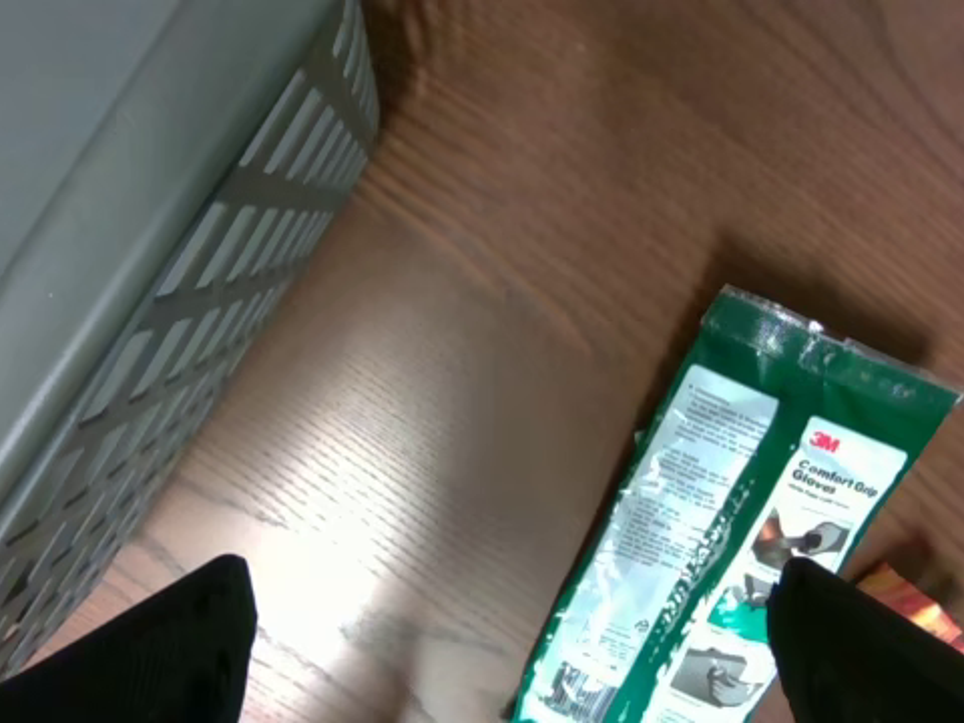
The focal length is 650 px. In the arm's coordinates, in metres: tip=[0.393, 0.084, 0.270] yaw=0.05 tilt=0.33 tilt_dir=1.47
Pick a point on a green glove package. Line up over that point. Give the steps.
Green glove package: at (744, 525)
Going straight down, the gripper lands at: (482, 356)
Gap right in the image ≈ 0.142 m
Gap up in the image ≈ -0.087 m
Image right, in the arm's axes = (cos(yaw), sin(yaw)) = (cos(0.05), sin(0.05)) = (0.999, 0.050)
Image up, in the arm's axes = (-sin(yaw), cos(yaw)) = (-0.050, 0.999)
Move = gap right * image right + gap up * image up = 0.142 * (0.999, 0.050) + (-0.087) * (-0.050, 0.999) = (0.146, -0.080) m
New position = tip + move = (0.393, 0.084) + (0.146, -0.080) = (0.539, 0.004) m
Length of the move = sqrt(0.146^2 + (-0.080)^2) = 0.166 m
Lined up before moving (within 0.02 m)? 0.166 >= 0.02, so no
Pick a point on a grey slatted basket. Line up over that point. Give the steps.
Grey slatted basket: at (83, 264)
Going straight down, the gripper lands at: (482, 356)
Gap right in the image ≈ -0.088 m
Gap up in the image ≈ 0.047 m
Image right, in the arm's axes = (cos(yaw), sin(yaw)) = (cos(0.05), sin(0.05)) = (0.999, 0.050)
Image up, in the arm's axes = (-sin(yaw), cos(yaw)) = (-0.050, 0.999)
Move = gap right * image right + gap up * image up = -0.088 * (0.999, 0.050) + 0.047 * (-0.050, 0.999) = (-0.090, 0.043) m
New position = tip + move = (0.393, 0.084) + (-0.090, 0.043) = (0.303, 0.127) m
Length of the move = sqrt((-0.090)^2 + 0.043^2) = 0.100 m
Lined up before moving (within 0.02 m)? 0.100 >= 0.02, so no
